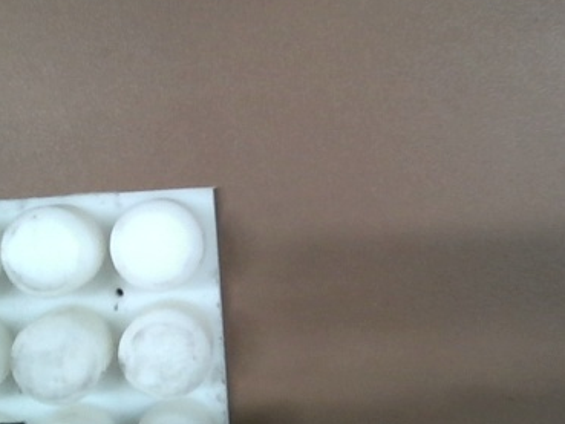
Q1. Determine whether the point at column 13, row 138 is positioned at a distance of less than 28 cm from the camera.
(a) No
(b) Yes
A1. b

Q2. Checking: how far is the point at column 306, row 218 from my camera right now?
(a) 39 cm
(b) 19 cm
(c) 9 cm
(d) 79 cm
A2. b

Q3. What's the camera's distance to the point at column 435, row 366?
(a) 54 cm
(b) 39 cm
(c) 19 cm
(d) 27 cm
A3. c

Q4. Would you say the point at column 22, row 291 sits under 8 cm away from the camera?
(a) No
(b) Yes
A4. a

